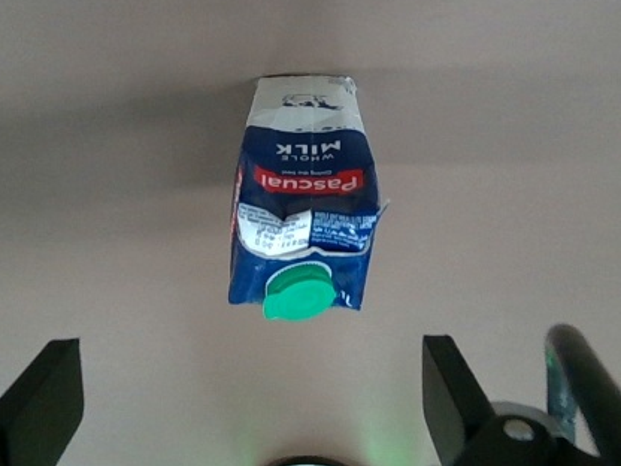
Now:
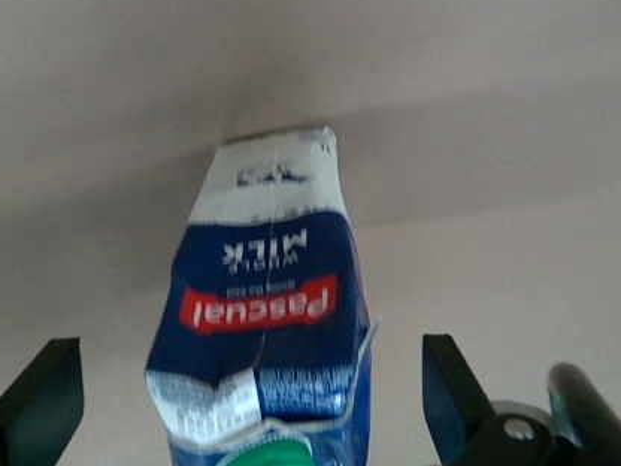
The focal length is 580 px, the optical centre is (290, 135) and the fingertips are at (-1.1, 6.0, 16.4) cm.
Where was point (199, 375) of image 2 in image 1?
[272, 211]
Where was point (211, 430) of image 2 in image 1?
[276, 247]
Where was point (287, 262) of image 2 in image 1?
[325, 158]
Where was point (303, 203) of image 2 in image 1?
[336, 124]
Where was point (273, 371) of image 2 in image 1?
[324, 213]
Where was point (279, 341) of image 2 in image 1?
[323, 201]
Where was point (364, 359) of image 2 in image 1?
[375, 228]
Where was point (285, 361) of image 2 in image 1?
[330, 210]
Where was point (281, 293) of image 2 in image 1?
[321, 176]
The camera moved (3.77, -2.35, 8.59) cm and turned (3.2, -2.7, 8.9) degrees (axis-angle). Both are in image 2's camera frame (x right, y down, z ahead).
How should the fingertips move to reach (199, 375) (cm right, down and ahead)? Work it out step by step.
Match in image 1: (272, 211)
Lens distortion: small
Without the rotation = (272, 211) rotated by (-3.2, 2.7, -8.9) degrees = (314, 244)
Disparity in y = 244 - 375 = -131 px
Pixels from centre = 244 - 135 = 109 px
Depth = (focal length · move down - pixels from centre · move ahead) / disparity = (580 · (-2.35) - 109 · 8.59) / (-131) = (-1363 - 936.31) / (-131) = -2299.31 / (-131) = 17.6 cm
Right of the camera = (x - centre x) · depth / focal length = (199 - 290) · 17.6 / 580 = -2.8 cm
Down from the camera = (y - centre y) · depth / focal length = (375 - 135) · 17.6 / 580 = 7.3 cm
Offset = (right, down, depth) - fingertips = (-2.8, 7.3, 17.6) - (-1.1, 6.0, 16.4) = (-1.7, 1.3, 1.2) cm
Would the fingertips close on that exact spot? maybe
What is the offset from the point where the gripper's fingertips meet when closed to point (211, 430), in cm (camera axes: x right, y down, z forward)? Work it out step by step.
Match in image 1: (276, 247)
Lens distortion: small
Without the rotation = (276, 247) rotated by (-3.2, 2.7, -8.9) degrees = (323, 280)
Disparity in y = 280 - 430 = -150 px
Pixels from centre = 280 - 135 = 145 px
Depth = (focal length · move down - pixels from centre · move ahead) / disparity = (580 · (-2.35) - 145 · 8.59) / (-150) = (-1363 - 1245.55) / (-150) = -2608.55 / (-150) = 17.4 cm
Right of the camera ≈ -2.4 cm
Down from the camera ≈ 9.0 cm
Offset = (right, down, depth) - fingertips = (-2.4, 9.0, 17.4) - (-1.1, 6.0, 16.4) = (-1.3, 3.0, 1.0) cm
Would the fingertips close on that exact spot? no
